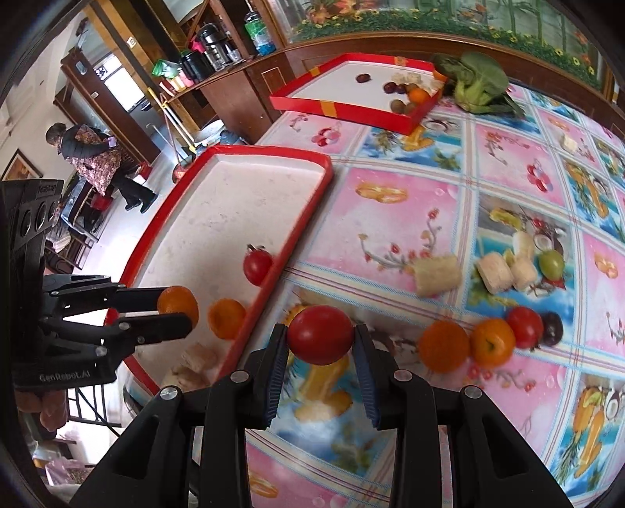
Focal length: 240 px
**Sweeping your eyes across this photo in one direction, from which side, right or left, should you start so that the red tomato at <320, 335> is seen before the orange at <443, 344>?**
left

**Someone behind the camera has a finger on the orange at <443, 344>. Should I tell them to slide it right or left to reach the red tomato at <320, 335>?**
left

